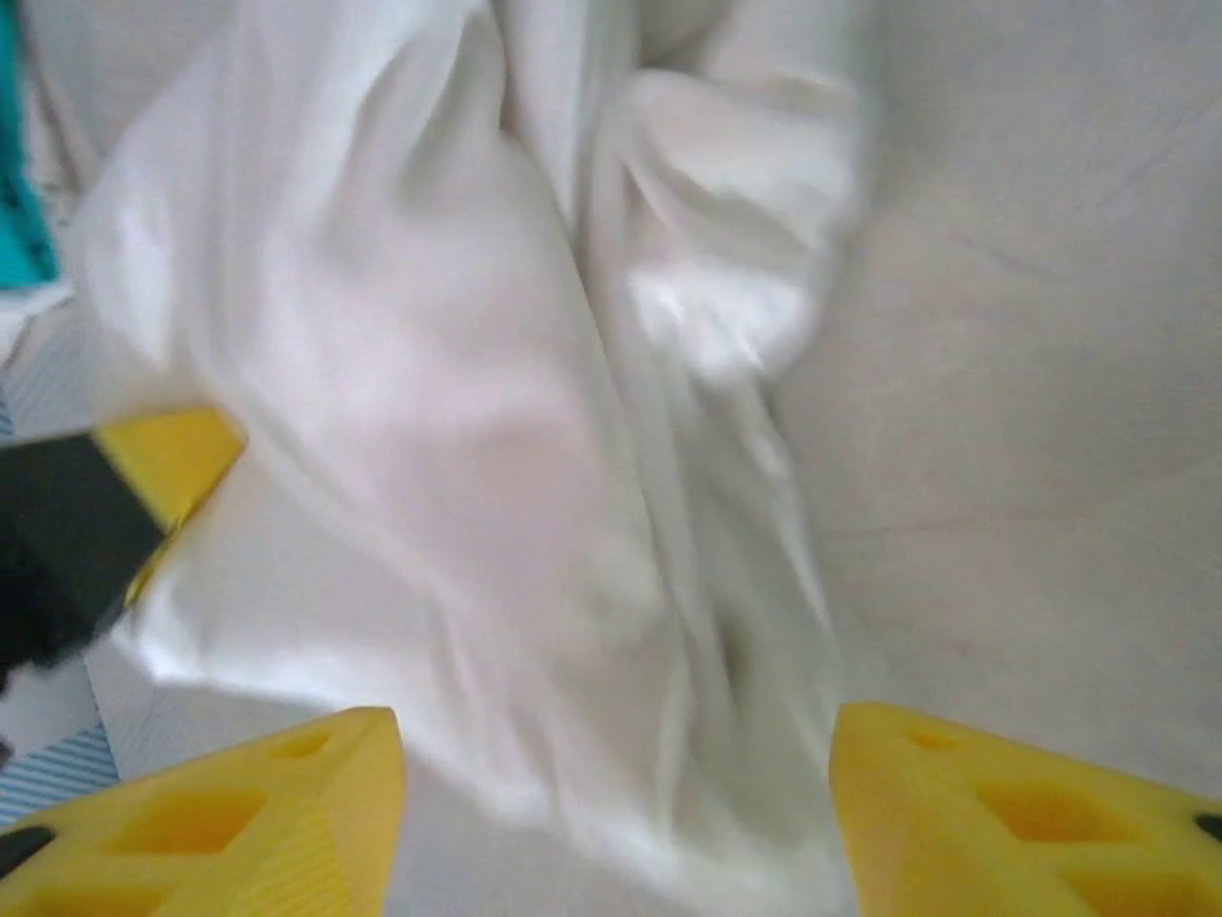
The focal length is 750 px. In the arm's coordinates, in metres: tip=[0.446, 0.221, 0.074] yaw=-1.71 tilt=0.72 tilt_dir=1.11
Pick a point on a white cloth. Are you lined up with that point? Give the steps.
White cloth: pixel (506, 514)
Where the gripper would land, going straight down: (819, 591)
Gap right in the picture ≈ -0.069 m
Gap up in the picture ≈ 0.003 m
Picture right, in the arm's axes = (cos(yaw), sin(yaw)) = (cos(-1.71), sin(-1.71)) = (-0.139, -0.990)
Picture up, in the arm's axes = (-sin(yaw), cos(yaw)) = (0.990, -0.139)
Move = gap right × picture right + gap up × picture up = -0.069 × (-0.139, -0.990) + 0.003 × (0.990, -0.139) = (0.013, 0.068) m
Goal = tip + move = (0.446, 0.221) + (0.013, 0.068) = (0.459, 0.289) m
Distance to move = √(0.013² + 0.068²) = 0.069 m
Lined up (within 0.02 m)? 0.069 ≥ 0.02, so no
